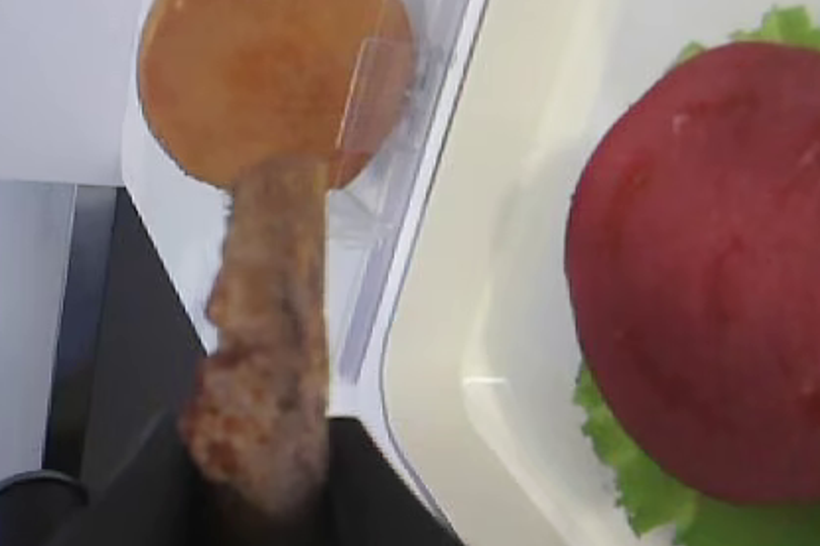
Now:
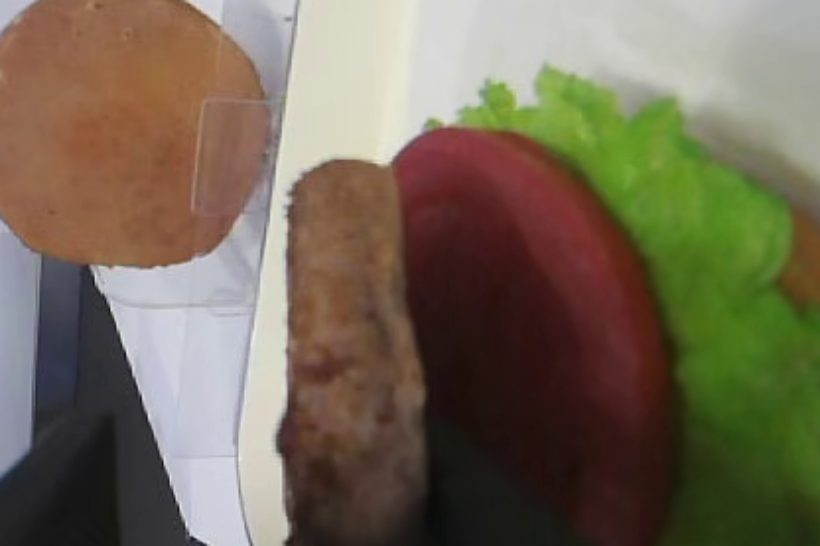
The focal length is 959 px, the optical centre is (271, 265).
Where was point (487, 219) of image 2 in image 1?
[789, 125]
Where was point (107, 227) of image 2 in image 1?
[257, 156]
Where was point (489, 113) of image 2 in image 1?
[776, 33]
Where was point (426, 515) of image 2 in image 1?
on the gripper
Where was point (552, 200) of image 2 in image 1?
out of view
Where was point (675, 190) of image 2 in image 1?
out of view
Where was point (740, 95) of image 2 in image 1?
out of view
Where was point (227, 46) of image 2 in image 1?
out of view
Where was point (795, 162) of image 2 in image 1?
out of view
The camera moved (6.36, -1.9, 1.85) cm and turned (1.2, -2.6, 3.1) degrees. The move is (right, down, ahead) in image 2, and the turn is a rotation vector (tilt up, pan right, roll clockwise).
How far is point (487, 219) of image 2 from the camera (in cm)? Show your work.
Same point in image 1: (789, 125)
Lens distortion: small
With the camera's turn undone = (789, 125) rotated by (-1.2, 2.6, -3.1) degrees = (837, 112)
Parallax in x = 837 - 487 = 350 px
Pixels from centre = 837 - 271 = 566 px
Depth = (focal length · move right - pixels from centre · move ahead) / parallax = (959 · 6.36 - 566 · 1.85) / 350 = (6099.24 - 1047.1) / 350 = 5052.14 / 350 = 14.4 cm
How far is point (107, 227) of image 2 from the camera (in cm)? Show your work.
Same point in image 1: (257, 156)
Lens distortion: small
With the camera's turn undone = (257, 156) rotated by (-1.2, 2.6, -3.1) degrees = (295, 176)
Parallax in x = 295 - 107 = 188 px
Pixels from centre = 295 - 271 = 24 px
Depth = (focal length · move right - pixels from centre · move ahead) / parallax = (959 · 6.36 - 24 · 1.85) / 188 = (6099.24 - 44.4) / 188 = 6054.84 / 188 = 32.2 cm
